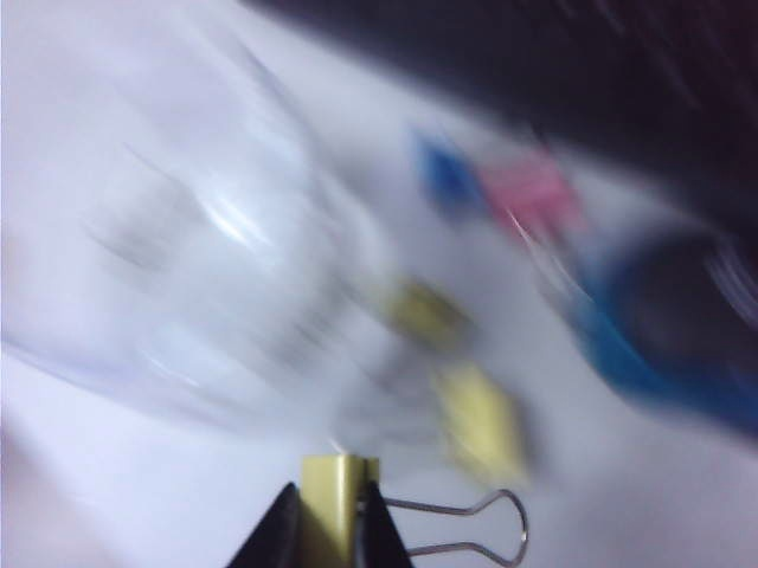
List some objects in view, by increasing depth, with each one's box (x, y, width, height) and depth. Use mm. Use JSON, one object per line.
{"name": "black object", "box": [619, 234, 139, 149], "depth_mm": 139}
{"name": "black object", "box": [253, 0, 505, 234], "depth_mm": 175}
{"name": "clear plastic bag", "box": [4, 20, 395, 408], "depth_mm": 209}

